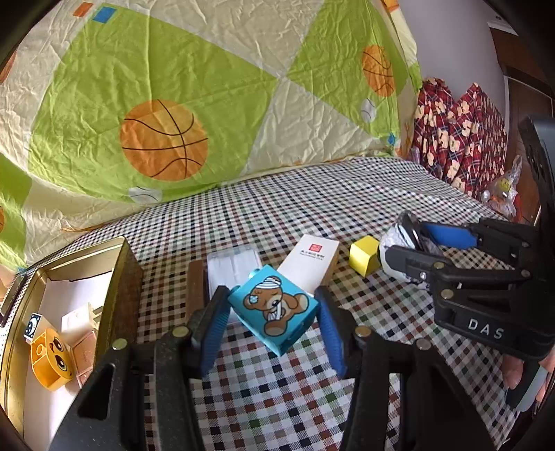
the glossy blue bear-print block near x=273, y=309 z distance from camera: 100 mm.
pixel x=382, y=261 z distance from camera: 147 mm.
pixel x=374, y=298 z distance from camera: 173 mm.
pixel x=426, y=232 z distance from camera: 137 mm.
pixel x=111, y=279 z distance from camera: 148 mm.
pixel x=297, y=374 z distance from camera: 127 mm.
